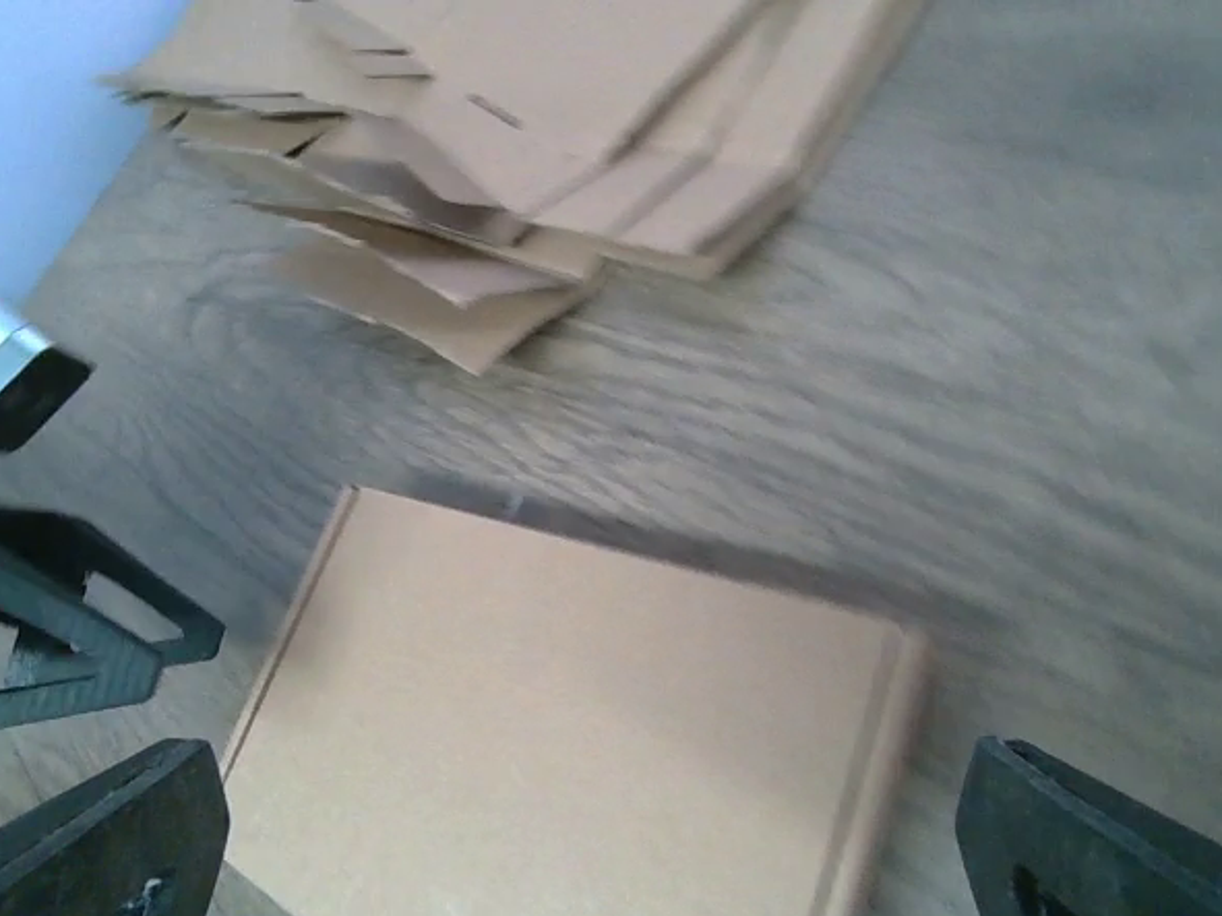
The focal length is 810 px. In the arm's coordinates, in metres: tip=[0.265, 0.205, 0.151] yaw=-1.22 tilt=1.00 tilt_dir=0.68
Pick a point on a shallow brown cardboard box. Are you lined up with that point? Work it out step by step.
Shallow brown cardboard box: pixel (530, 759)
Where the gripper would land if lowered straight down: (806, 849)
Error right in the picture ≈ -0.072 m
Error up in the picture ≈ 0.024 m
Picture right, in the arm's axes = (cos(yaw), sin(yaw)) = (cos(-1.22), sin(-1.22)) = (0.344, -0.939)
Picture up, in the arm's axes = (-sin(yaw), cos(yaw)) = (0.939, 0.344)
Move = error right × picture right + error up × picture up = -0.072 × (0.344, -0.939) + 0.024 × (0.939, 0.344) = (-0.002, 0.076) m
Goal = tip + move = (0.265, 0.205) + (-0.002, 0.076) = (0.263, 0.281) m
Distance to move = √((-0.002)² + 0.076²) = 0.076 m
Lined up (within 0.02 m)? 0.076 ≥ 0.02, so no
